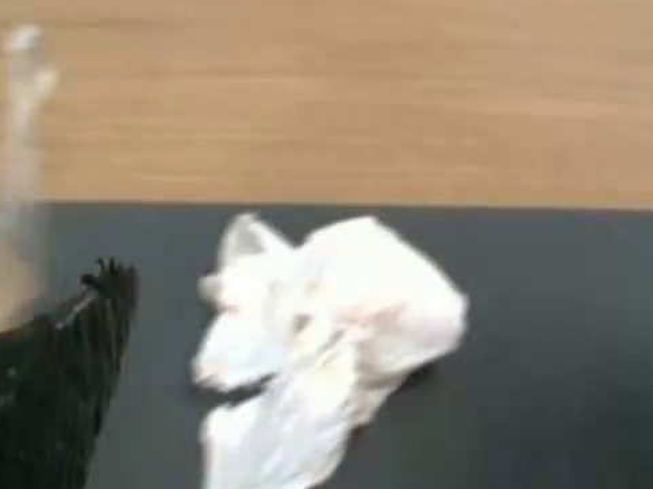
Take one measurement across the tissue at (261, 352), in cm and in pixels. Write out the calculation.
True size ≈ 7.6 cm
Edges: (200, 293), (349, 438)
Size in pixels = √((349 - 200)² + (438 - 293)²) = 208 px
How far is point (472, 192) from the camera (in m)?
0.32
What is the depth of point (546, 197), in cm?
32.0
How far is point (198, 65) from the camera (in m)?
0.36
